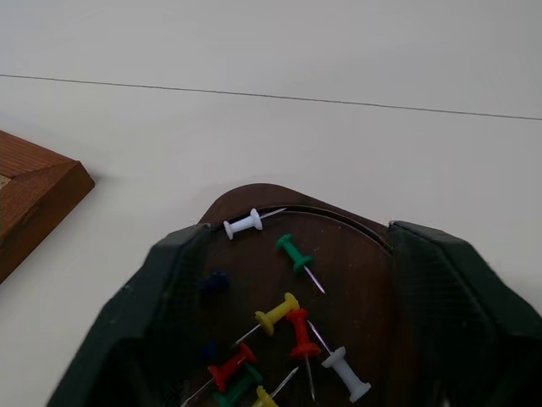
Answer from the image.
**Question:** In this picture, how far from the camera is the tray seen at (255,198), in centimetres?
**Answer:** The z-distance from the camera to the tray seen at (255,198) is 16 centimetres.

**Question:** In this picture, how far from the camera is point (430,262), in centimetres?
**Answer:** The z-distance from the camera to point (430,262) is 8 centimetres.

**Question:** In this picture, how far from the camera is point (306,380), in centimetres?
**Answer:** The z-distance from the camera to point (306,380) is 11 centimetres.

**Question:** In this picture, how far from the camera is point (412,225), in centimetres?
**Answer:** The z-distance from the camera to point (412,225) is 10 centimetres.

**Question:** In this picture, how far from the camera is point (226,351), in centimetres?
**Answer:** The z-distance from the camera to point (226,351) is 12 centimetres.

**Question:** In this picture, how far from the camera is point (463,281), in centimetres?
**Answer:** The z-distance from the camera to point (463,281) is 7 centimetres.

